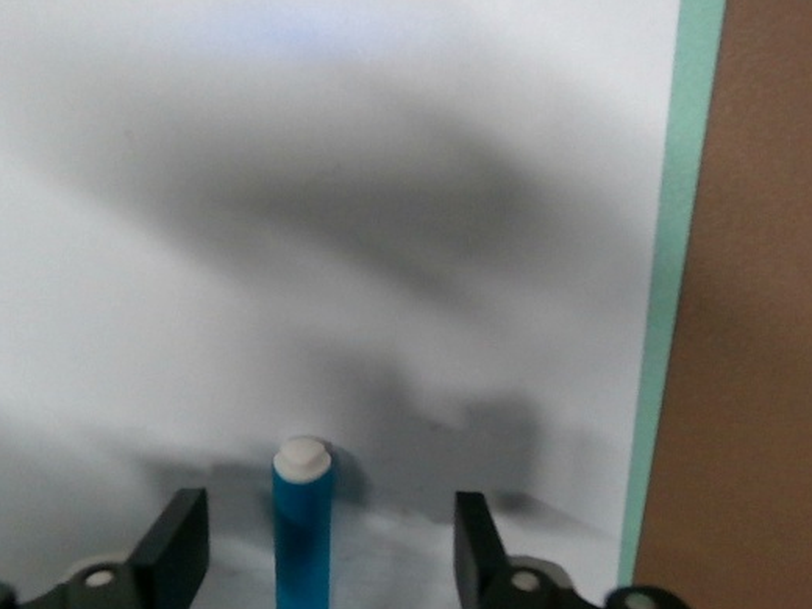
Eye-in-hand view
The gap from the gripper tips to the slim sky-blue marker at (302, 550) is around 0.01 meters.
